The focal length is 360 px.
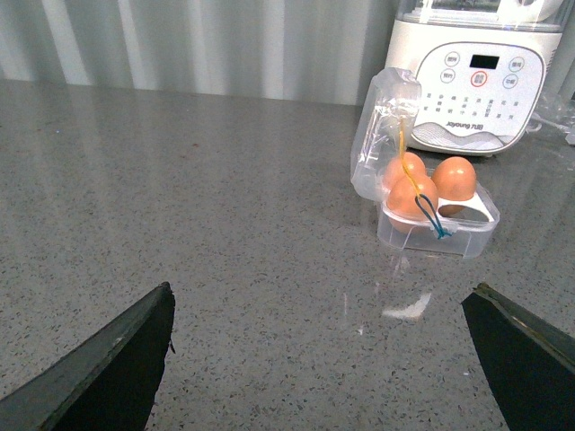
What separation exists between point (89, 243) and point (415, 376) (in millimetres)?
279

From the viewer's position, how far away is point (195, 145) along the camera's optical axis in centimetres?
51.9

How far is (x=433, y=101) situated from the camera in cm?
46.8

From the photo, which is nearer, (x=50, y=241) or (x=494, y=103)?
(x=50, y=241)

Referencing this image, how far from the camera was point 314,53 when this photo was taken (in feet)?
2.330

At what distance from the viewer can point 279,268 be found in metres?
0.297

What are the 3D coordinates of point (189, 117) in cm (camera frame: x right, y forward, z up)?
(-17.3, 63.0, 18.3)

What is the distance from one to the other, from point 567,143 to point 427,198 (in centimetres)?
49.3

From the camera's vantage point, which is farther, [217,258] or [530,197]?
[530,197]

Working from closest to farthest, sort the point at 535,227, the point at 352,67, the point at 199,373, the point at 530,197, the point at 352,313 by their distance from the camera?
the point at 199,373 < the point at 352,313 < the point at 535,227 < the point at 530,197 < the point at 352,67

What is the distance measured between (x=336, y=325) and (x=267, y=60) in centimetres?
62.5

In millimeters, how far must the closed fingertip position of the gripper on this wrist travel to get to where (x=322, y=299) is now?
173

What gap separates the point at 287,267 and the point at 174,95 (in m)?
0.585

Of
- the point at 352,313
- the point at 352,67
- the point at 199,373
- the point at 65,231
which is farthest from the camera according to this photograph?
the point at 352,67

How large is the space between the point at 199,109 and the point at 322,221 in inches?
16.67

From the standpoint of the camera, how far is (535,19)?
0.442m

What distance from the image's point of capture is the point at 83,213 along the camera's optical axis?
0.353m

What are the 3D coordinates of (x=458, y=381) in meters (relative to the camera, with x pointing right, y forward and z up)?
(0.105, 0.217, -0.098)

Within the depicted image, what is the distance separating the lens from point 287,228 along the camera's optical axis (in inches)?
13.65

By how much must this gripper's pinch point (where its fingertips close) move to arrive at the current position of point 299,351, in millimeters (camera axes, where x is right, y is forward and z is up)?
(-1, 128, -62)

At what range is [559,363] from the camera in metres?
0.071

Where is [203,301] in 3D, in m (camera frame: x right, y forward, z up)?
(-0.061, 0.262, -0.059)

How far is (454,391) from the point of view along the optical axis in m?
0.211

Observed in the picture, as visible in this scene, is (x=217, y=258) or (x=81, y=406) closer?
(x=81, y=406)

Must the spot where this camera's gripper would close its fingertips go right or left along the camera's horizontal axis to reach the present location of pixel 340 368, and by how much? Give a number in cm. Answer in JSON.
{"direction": "right", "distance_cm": 2.4}

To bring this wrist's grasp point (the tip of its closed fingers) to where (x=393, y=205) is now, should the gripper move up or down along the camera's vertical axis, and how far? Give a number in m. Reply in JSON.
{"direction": "up", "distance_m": 0.036}
